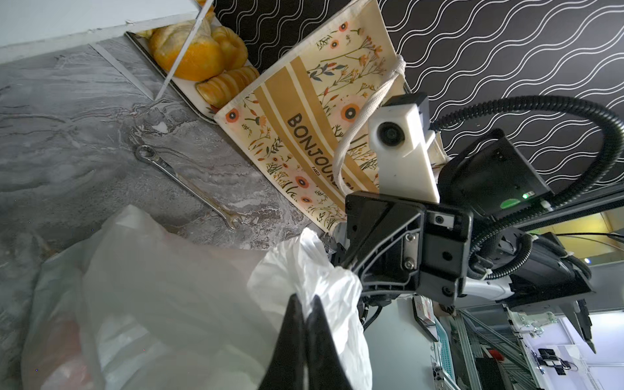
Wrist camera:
Straight-line distance, the cream cloth tote at <304, 109> to the spot at pixel <50, 43>?
~271 millimeters.
If I'm looking through this camera, how far away is the cream cloth tote at <304, 109>?
~350 millimeters.
How far from the spot at pixel <170, 222> is the spot at pixel <476, 69>?
~617 millimeters.
Which one is closer up, the spot at pixel <170, 222> or the spot at pixel <476, 69>?
The spot at pixel <170, 222>.
Next: the spot at pixel <381, 204> or the spot at pixel <94, 148>, which is closer to the camera?
The spot at pixel <381, 204>.
In terms of depth, which comes first from the camera: the spot at pixel <217, 118> or the spot at pixel <50, 43>?
The spot at pixel <50, 43>.
Quick check: how far is the spot at pixel <217, 118> from the spot at pixel <94, 148>?
~179 millimeters.
